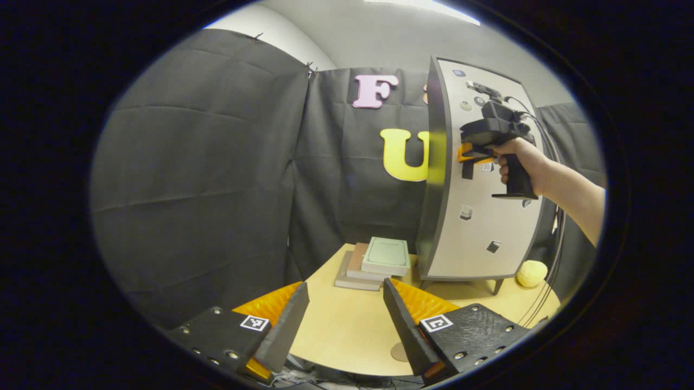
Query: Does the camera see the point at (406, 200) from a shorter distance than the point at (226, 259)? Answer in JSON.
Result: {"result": false}
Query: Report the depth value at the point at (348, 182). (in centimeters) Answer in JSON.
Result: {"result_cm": 100.4}
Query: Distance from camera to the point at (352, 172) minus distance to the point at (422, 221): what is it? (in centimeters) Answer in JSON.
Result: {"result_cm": 25.1}
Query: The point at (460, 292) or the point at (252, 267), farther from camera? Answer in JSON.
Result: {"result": "point at (252, 267)"}
